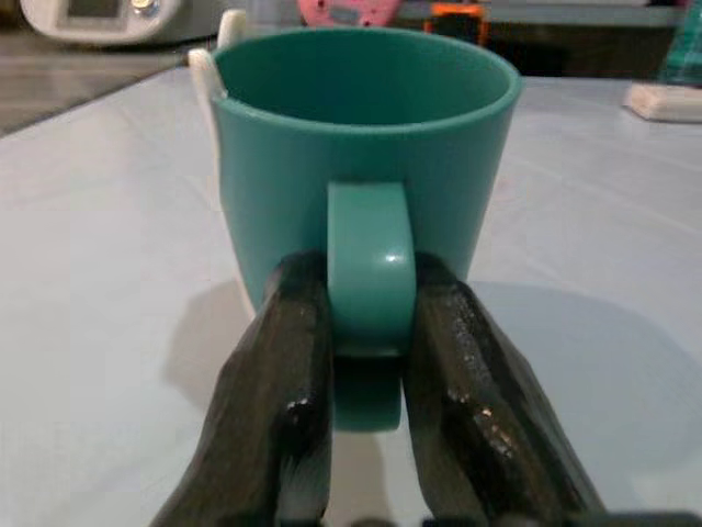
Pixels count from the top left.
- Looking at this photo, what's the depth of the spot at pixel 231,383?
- ~2.4 inches.
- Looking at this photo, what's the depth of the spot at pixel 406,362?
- ~3.0 inches.
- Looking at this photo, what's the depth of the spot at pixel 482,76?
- ~4.9 inches.
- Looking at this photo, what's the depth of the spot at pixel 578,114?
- ~17.7 inches.
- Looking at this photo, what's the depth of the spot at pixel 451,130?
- ~3.3 inches.
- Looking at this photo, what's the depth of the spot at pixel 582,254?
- ~9.0 inches.
